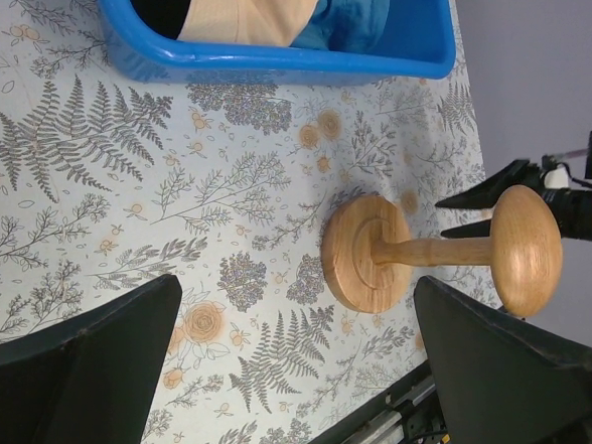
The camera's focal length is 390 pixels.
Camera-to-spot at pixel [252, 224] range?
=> 17.0 inches
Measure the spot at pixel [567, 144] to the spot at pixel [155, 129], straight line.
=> 27.0 inches
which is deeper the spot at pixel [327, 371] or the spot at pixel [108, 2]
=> the spot at pixel [327, 371]
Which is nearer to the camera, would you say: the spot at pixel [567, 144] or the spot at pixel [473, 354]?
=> the spot at pixel [473, 354]
